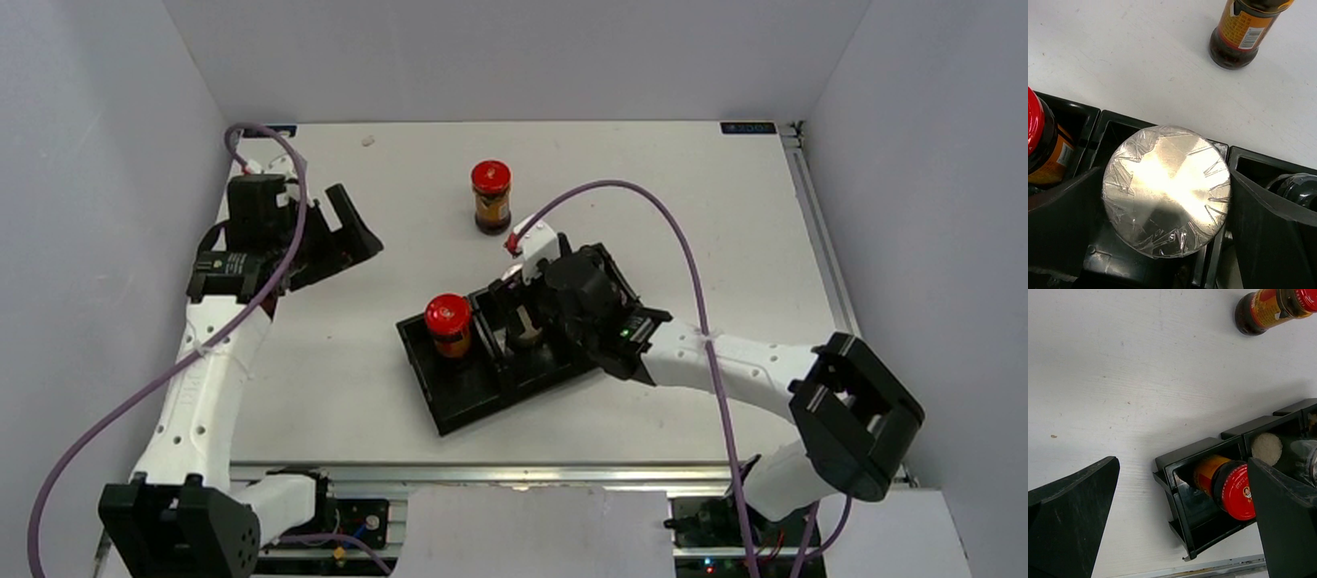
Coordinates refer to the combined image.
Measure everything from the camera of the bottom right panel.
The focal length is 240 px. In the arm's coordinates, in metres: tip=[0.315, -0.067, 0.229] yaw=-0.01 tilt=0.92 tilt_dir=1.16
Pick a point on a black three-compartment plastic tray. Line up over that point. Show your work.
Black three-compartment plastic tray: pixel (1182, 530)
Going straight down, the gripper lands at: (1120, 438)
Gap right in the image ≈ 0.064 m
Gap up in the image ≈ -0.116 m
Image right, in the arm's axes = (cos(yaw), sin(yaw)) = (cos(-0.01), sin(-0.01)) = (1.000, -0.010)
Image up, in the arm's axes = (-sin(yaw), cos(yaw)) = (0.010, 1.000)
Move = gap right × image right + gap up × image up = 0.064 × (1.000, -0.010) + (-0.116) × (0.010, 1.000) = (0.063, -0.117) m
Target = tip + move = (0.315, -0.067) + (0.063, -0.117) = (0.378, -0.184) m
Length of the move = √(0.063² + (-0.117)²) = 0.133 m
Lined up to begin with (within 0.02 m)? 0.133 ≥ 0.02, so no
